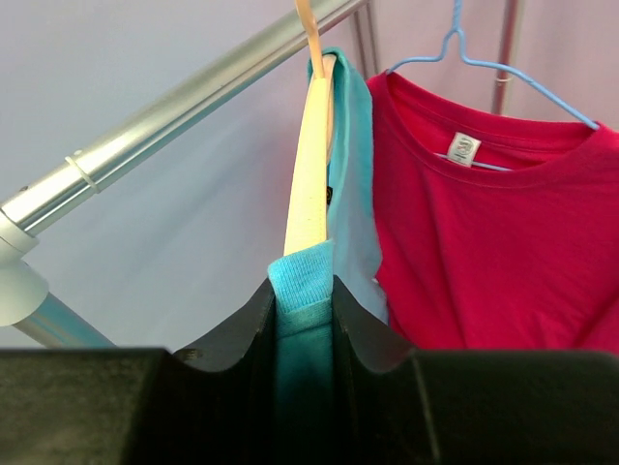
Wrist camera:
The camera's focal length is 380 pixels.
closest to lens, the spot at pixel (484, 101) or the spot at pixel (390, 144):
the spot at pixel (390, 144)
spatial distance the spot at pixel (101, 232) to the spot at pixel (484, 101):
59 cm
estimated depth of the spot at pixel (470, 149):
38 cm
